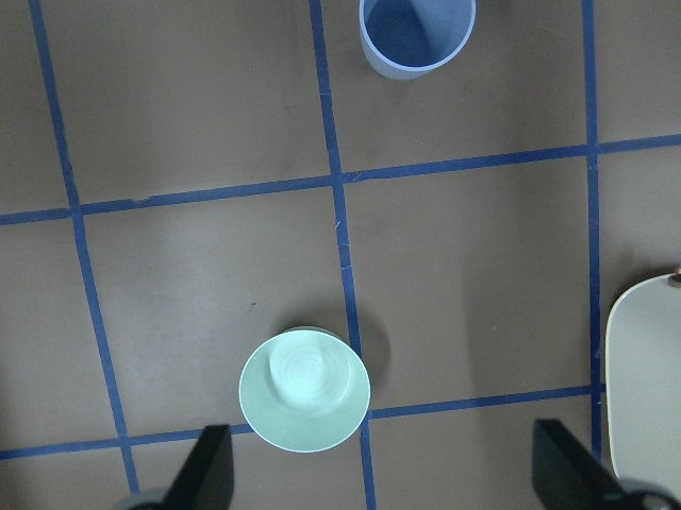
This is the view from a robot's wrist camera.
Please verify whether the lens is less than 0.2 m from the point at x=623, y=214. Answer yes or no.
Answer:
no
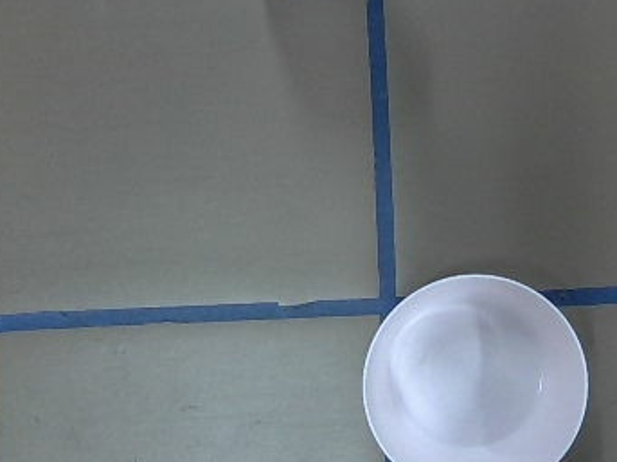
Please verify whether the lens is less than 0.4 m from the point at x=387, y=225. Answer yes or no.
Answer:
no
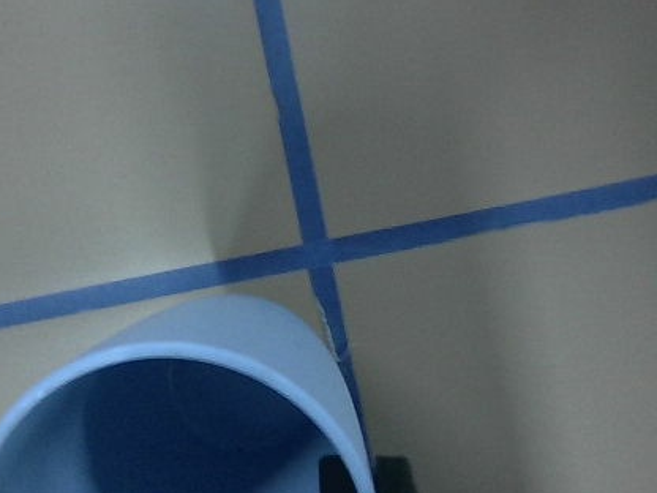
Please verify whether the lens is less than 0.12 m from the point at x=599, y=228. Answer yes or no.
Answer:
no
